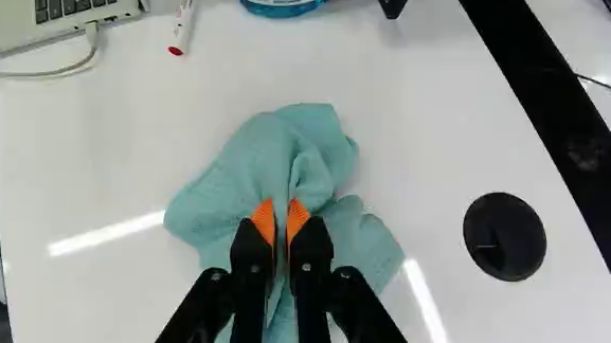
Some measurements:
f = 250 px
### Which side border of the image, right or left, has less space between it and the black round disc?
Right

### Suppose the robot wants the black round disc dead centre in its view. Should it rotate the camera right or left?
Right

